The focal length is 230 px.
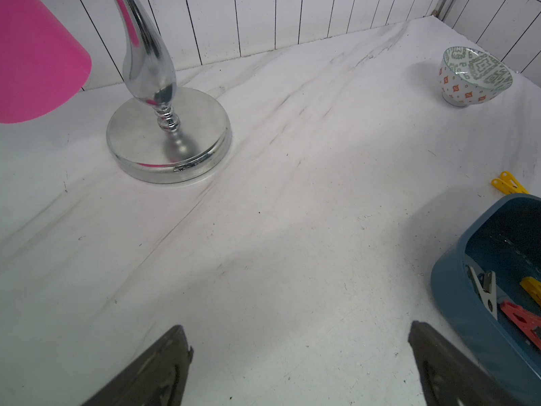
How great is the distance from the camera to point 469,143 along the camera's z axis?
0.339 metres

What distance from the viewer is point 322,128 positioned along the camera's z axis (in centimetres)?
33.9

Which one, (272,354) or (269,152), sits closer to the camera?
(272,354)

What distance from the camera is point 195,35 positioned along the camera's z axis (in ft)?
1.235

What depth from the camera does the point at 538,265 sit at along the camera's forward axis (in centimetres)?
24.5

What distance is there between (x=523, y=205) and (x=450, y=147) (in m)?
0.135

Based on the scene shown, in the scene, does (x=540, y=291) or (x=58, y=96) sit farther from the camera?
(x=540, y=291)

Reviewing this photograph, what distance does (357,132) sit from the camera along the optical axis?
338 millimetres

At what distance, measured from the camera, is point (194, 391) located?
189 millimetres

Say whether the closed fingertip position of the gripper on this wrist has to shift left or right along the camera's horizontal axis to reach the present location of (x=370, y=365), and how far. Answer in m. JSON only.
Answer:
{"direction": "right", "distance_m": 0.082}

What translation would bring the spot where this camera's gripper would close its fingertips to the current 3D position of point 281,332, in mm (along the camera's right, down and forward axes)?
(2, 62, 115)

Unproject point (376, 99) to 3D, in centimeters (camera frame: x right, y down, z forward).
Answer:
(18.6, -16.8, 37.8)

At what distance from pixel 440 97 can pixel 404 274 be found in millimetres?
343

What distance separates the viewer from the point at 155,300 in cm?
22.1

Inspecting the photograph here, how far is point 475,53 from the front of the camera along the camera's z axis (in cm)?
37.7

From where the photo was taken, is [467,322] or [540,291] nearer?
[467,322]

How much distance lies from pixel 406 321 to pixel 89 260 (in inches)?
12.43

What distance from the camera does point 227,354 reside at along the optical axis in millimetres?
201

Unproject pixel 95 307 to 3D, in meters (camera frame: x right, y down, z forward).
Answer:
(-0.153, 0.087, 0.218)

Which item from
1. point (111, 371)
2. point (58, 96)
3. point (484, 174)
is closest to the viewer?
point (58, 96)

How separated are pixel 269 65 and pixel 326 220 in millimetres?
293

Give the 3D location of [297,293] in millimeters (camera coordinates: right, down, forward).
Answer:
(28, 85, 226)

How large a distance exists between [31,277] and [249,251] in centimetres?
19.6

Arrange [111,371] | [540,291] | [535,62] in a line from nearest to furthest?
[111,371]
[540,291]
[535,62]

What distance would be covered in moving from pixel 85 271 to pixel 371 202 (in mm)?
313

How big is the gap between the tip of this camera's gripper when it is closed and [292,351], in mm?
132

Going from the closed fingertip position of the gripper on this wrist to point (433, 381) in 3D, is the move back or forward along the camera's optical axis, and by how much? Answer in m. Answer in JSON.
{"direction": "back", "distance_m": 0.020}
